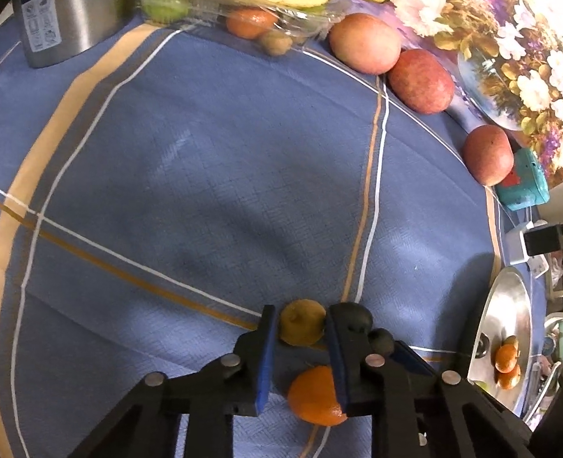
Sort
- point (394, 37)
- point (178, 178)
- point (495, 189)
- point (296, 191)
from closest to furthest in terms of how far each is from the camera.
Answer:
point (178, 178)
point (296, 191)
point (394, 37)
point (495, 189)

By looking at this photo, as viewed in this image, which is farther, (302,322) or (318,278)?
(318,278)

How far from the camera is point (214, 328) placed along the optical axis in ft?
0.382

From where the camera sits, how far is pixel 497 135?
0.663 ft

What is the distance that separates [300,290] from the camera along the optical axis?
0.137 metres

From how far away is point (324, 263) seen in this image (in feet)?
0.479

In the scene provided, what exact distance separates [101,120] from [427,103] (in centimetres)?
28.4

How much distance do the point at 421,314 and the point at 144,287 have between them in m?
0.188

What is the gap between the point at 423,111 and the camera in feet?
0.725

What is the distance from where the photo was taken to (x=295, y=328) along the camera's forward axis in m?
0.117

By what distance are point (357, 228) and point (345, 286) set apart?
3.9cm

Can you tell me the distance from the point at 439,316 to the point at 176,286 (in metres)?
0.197

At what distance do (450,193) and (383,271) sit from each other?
0.437 feet

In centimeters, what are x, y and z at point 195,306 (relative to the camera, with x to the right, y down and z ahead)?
(-4.3, 3.8, 11.6)

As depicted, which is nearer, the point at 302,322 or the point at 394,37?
the point at 302,322

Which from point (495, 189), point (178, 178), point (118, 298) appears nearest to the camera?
point (118, 298)

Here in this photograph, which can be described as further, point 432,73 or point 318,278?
point 432,73

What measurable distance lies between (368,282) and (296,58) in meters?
0.193

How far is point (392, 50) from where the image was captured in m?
0.181

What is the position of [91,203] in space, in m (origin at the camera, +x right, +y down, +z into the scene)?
(-0.103, -0.015, 0.108)

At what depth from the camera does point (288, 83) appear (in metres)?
0.173

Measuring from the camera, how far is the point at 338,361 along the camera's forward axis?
7.9 cm

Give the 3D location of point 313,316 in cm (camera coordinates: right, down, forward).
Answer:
(1.6, 4.3, 11.8)
